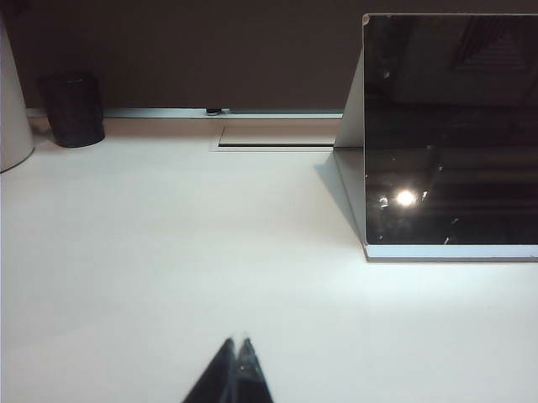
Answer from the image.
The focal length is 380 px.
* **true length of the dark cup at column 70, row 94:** 10.5 cm
